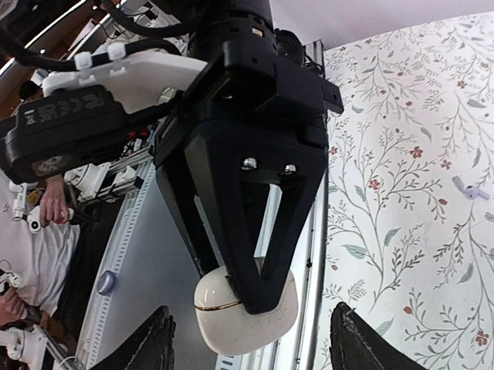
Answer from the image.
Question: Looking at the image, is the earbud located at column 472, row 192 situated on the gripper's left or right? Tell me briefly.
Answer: Right.

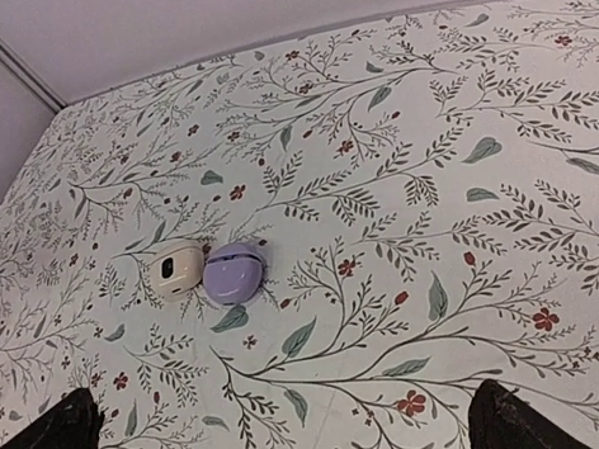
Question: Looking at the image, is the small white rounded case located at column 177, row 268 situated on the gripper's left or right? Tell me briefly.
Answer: Left.

